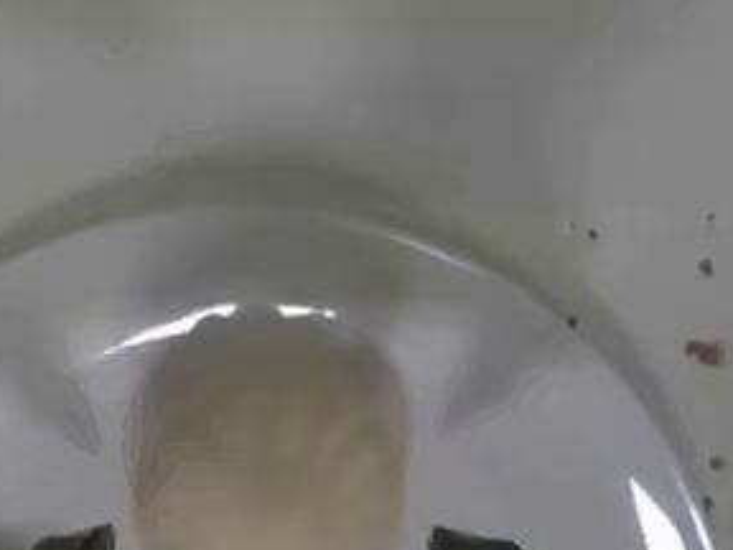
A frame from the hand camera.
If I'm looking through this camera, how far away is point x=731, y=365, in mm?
314 mm

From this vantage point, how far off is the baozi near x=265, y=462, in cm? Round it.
26 cm

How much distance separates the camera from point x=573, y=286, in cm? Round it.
30 cm

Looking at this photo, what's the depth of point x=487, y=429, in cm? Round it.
27 cm

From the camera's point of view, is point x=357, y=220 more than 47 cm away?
no

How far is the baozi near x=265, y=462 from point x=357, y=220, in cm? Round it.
8 cm

